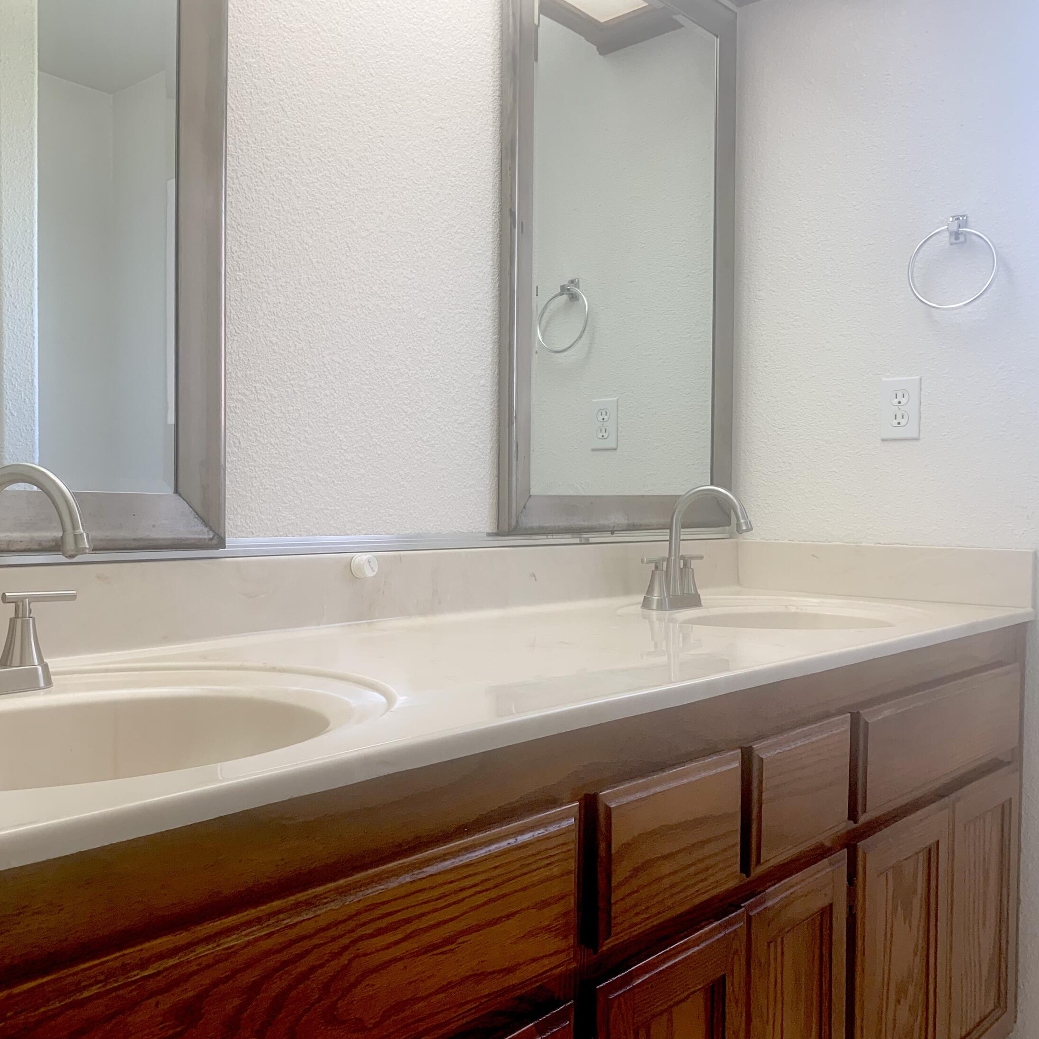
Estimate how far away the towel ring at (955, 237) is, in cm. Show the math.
Opposite edges: (986, 235), (919, 302)
Physical size ≈ 16.9 cm
Size in pixels = sqrt((986 - 919)^2 + (302 - 235)^2) = 95 px
Focal length ≈ 1070 px
Depth = focal length * physical size / size in pixels = 1070 * 16.9 / 95 = 190.3 cm
